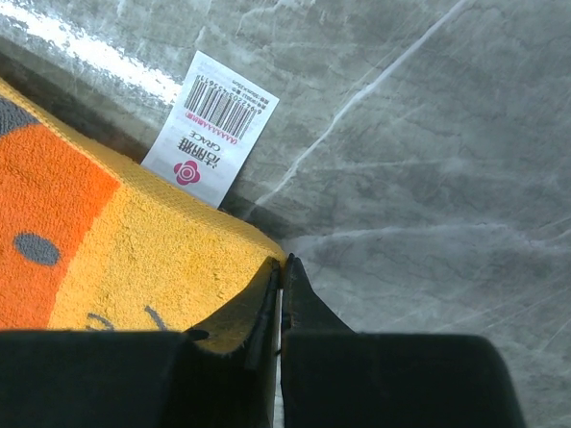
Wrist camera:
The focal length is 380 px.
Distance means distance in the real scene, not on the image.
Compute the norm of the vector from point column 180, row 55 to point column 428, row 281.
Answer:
Roughly 13.1 cm in a straight line.
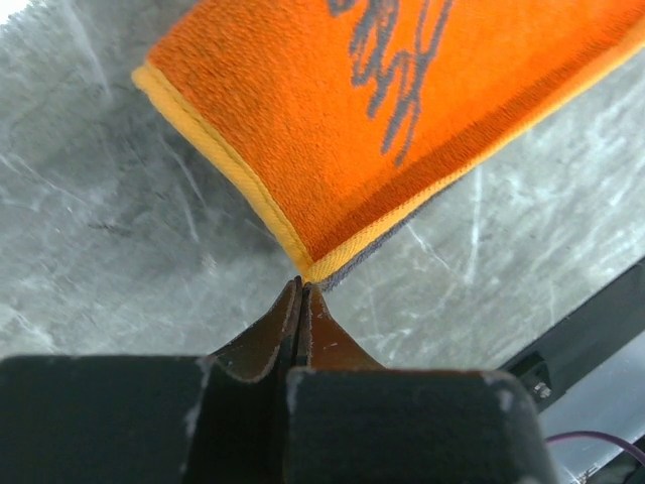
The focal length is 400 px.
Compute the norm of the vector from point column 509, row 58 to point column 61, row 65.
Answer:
Roughly 15.2 cm in a straight line.
